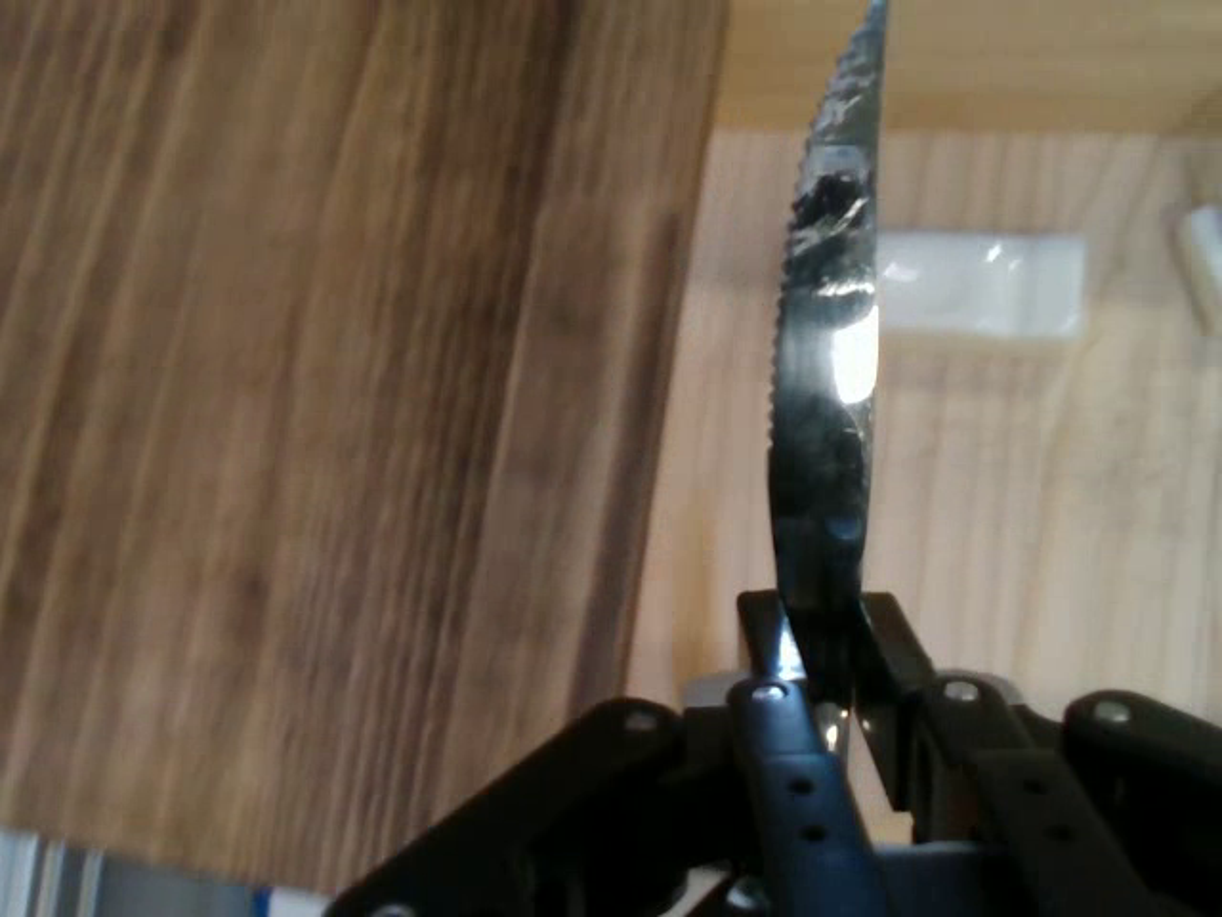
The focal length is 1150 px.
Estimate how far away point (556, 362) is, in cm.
36.5
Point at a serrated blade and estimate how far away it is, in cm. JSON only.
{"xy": [825, 358], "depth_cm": 15.7}
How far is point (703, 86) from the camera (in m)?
0.37
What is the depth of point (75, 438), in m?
0.40
